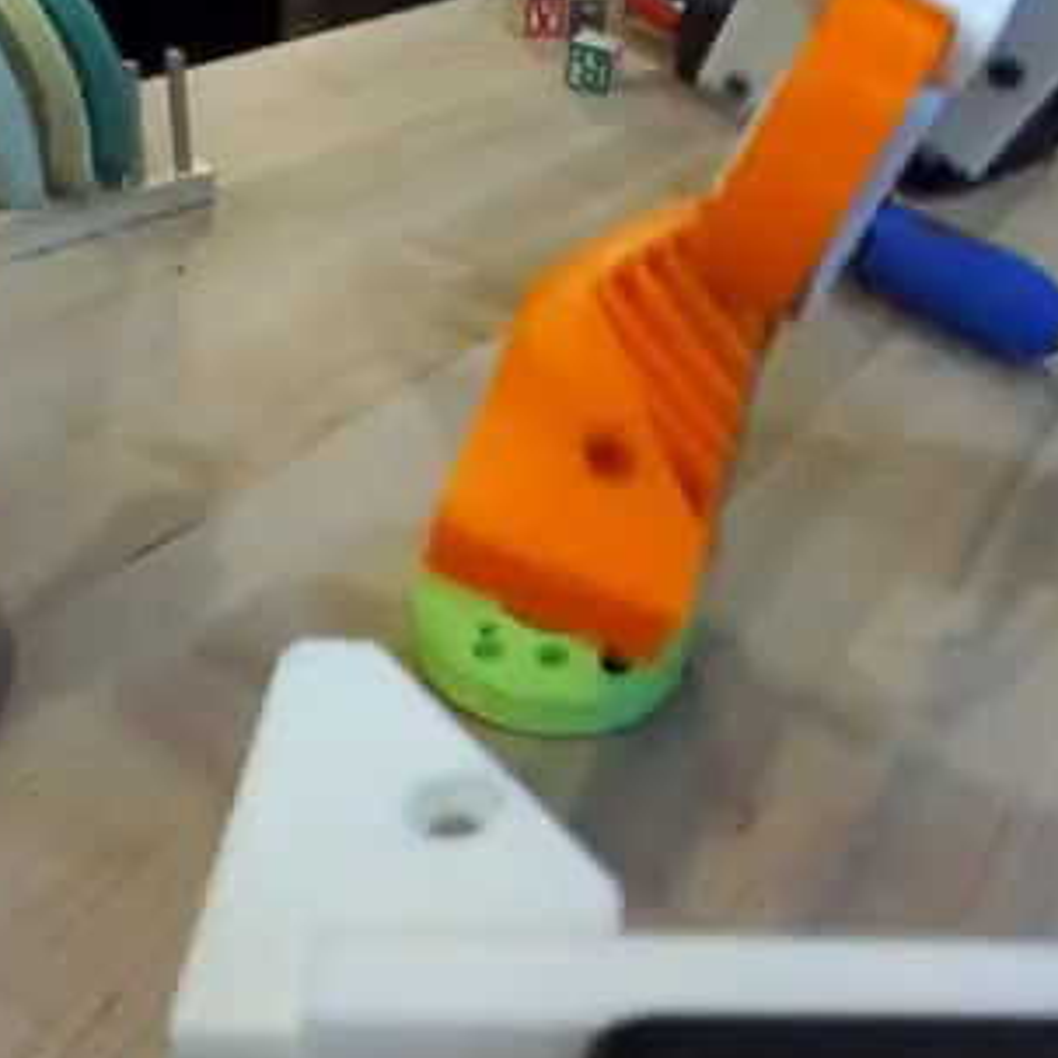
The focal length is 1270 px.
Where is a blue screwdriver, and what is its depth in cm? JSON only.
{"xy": [941, 270], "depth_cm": 61.3}
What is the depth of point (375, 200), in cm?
65.7
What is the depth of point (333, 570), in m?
0.422
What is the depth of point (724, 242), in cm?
20.4
